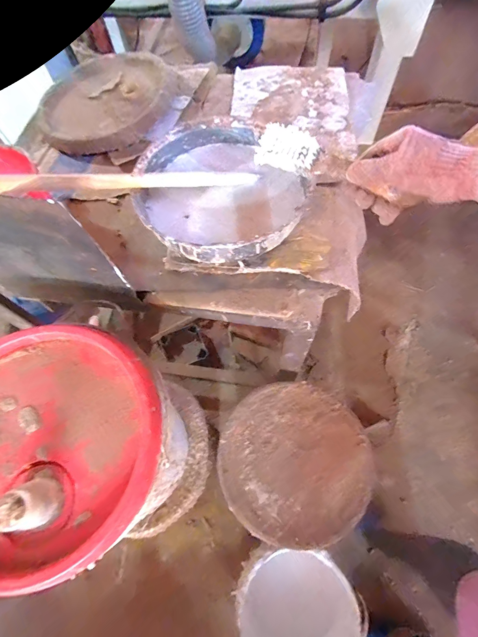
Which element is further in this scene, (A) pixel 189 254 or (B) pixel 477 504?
(B) pixel 477 504

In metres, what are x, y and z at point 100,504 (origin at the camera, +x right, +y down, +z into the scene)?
(-0.156, 0.210, 0.366)

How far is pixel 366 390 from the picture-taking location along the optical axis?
1.090 metres

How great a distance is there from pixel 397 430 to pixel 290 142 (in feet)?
3.205

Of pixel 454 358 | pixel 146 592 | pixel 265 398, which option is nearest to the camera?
pixel 265 398

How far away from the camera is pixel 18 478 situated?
38.2 centimetres

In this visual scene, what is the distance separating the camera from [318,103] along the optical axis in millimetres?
669

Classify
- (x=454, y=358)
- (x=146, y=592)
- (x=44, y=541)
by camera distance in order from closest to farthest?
1. (x=44, y=541)
2. (x=146, y=592)
3. (x=454, y=358)

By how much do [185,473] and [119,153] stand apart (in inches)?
27.10

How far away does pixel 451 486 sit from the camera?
982 mm

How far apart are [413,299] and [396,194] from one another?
98.9cm

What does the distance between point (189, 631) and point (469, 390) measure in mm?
1122

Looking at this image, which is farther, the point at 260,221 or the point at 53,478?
the point at 260,221

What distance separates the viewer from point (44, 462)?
391 mm

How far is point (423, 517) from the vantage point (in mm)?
941

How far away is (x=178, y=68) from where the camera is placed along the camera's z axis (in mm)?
743

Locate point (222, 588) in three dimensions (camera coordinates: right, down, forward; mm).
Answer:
(-46, 763, 916)

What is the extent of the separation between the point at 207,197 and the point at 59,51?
1.090 meters

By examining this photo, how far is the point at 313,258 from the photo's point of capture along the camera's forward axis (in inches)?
19.99

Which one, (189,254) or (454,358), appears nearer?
(189,254)

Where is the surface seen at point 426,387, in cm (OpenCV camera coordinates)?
(63.3, 23.2, 109.1)

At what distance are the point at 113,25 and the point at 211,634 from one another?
2147 millimetres

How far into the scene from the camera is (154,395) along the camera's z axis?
0.410m
